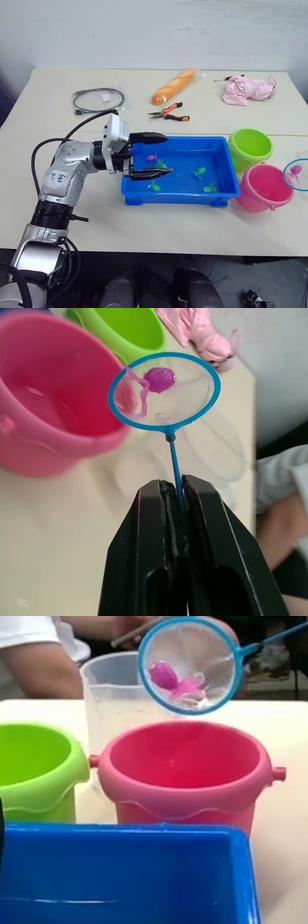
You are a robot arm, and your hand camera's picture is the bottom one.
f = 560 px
What's the z-distance of the spot at (194, 849) from the camera?
Around 322 mm
Check if the spot at (298, 873) is closer to camera than the spot at (201, 838).
No
Depth-wise, which is further back, the spot at (126, 793) or the spot at (227, 904)?
The spot at (126, 793)
